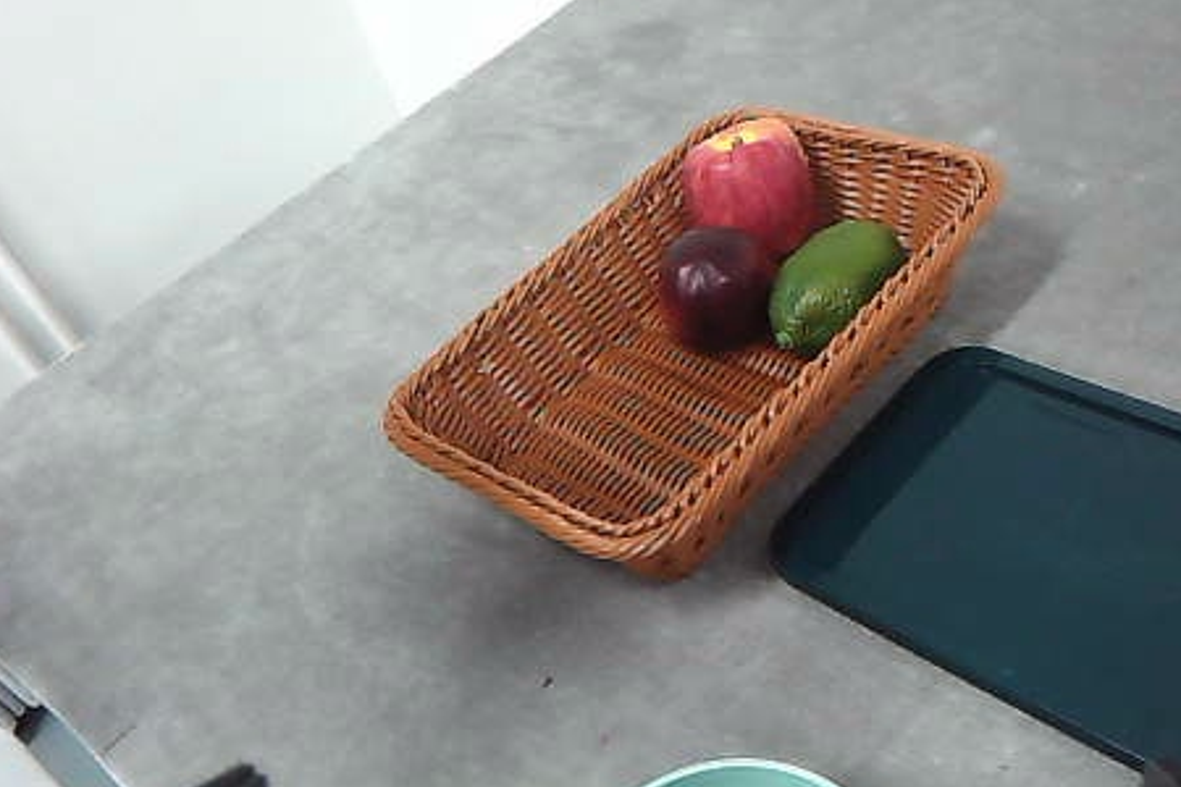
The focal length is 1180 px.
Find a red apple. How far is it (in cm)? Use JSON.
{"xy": [749, 171], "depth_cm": 60.7}
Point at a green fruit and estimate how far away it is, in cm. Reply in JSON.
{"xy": [849, 258], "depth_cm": 56.3}
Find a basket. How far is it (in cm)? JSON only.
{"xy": [625, 442], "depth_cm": 59.2}
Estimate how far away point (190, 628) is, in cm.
59.1
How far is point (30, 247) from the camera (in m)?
1.378
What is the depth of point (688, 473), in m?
0.564
